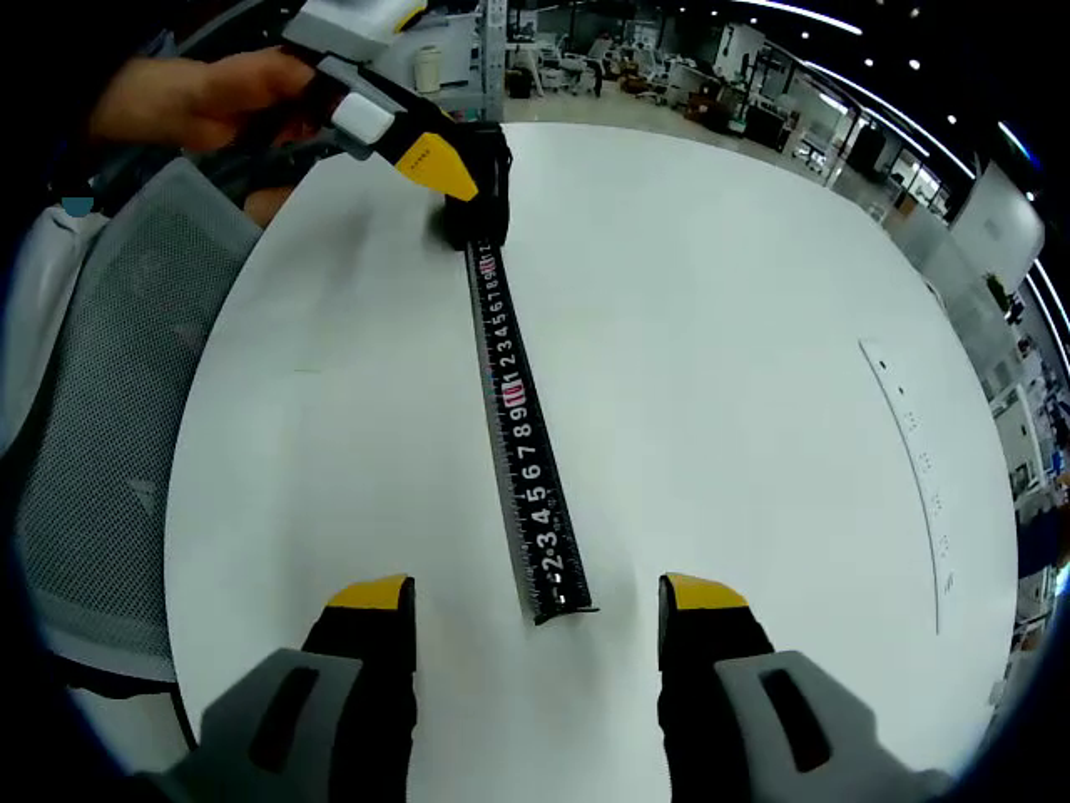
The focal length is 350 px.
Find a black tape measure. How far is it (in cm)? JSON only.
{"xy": [540, 534], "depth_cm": 13.6}
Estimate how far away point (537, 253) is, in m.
0.234
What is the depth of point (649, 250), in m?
0.247
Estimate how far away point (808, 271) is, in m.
0.271
